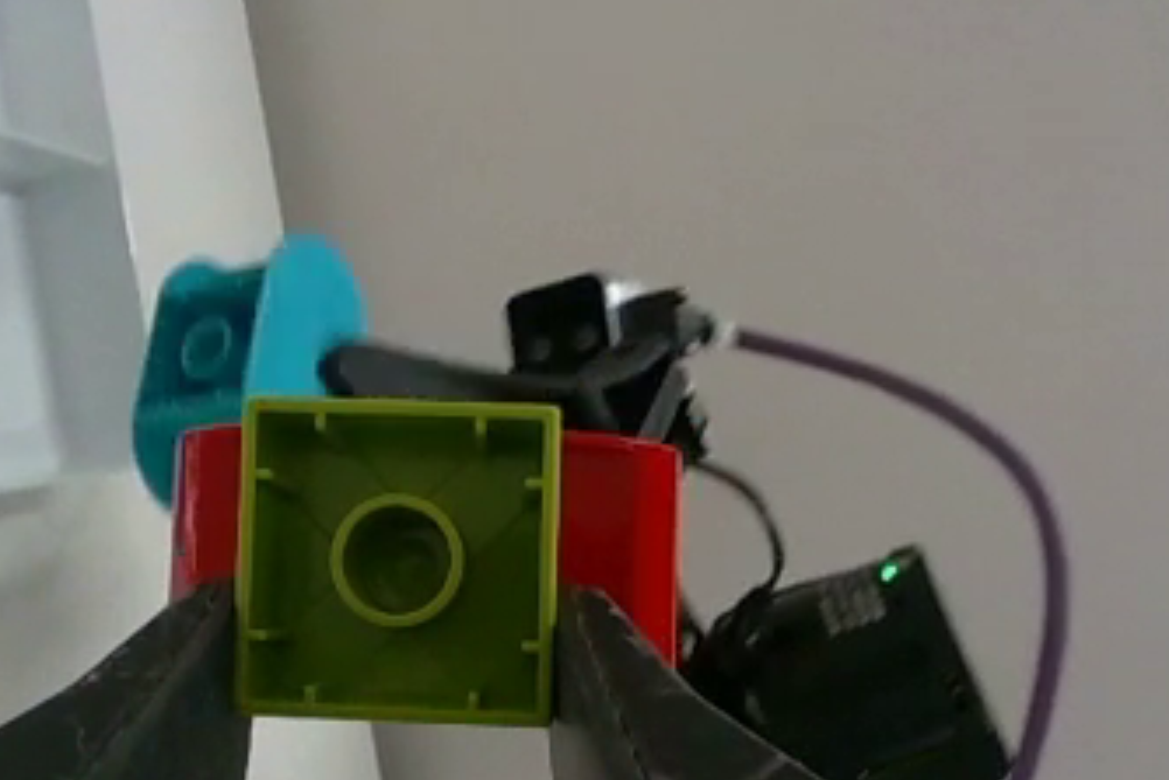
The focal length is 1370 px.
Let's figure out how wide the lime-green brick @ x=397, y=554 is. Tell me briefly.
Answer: Probably around 3.1 cm.
